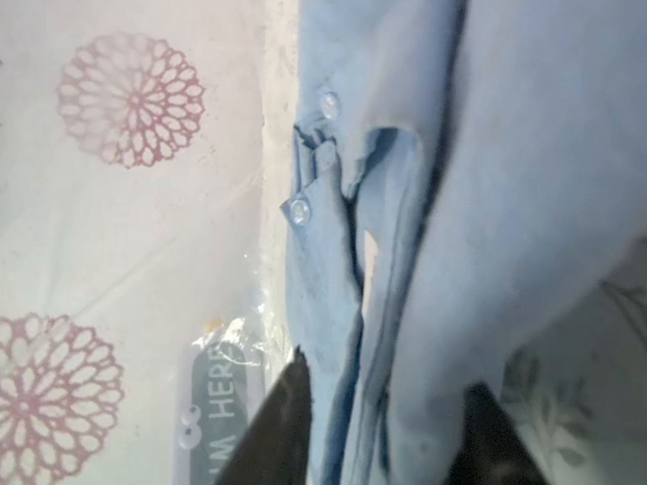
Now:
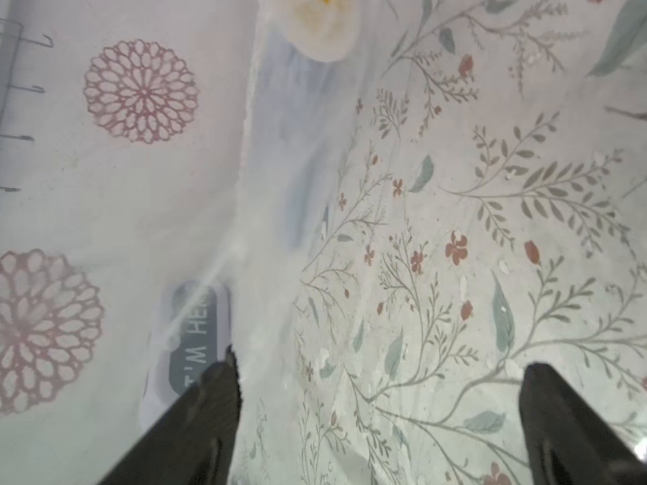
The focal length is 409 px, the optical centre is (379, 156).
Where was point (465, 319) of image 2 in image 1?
out of view
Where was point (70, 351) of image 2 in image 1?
[90, 418]
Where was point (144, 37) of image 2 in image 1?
[126, 28]
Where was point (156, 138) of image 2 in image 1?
[158, 158]
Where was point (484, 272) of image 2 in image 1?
out of view
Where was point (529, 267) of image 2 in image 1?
out of view
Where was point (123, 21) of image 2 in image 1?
[95, 9]
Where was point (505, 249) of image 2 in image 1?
out of view
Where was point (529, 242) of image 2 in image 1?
out of view
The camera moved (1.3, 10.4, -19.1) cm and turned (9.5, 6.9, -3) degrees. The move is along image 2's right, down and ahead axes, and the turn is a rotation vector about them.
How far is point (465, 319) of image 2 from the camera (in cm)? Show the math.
Match in image 1: out of view, so can't triangulate
Depth by eye ~ 20.6 cm
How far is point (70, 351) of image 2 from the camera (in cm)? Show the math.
Match in image 1: (90, 418)
Lens distortion: small, but non-square pixels can throw off triangulation
Depth by eye ~ 61.8 cm
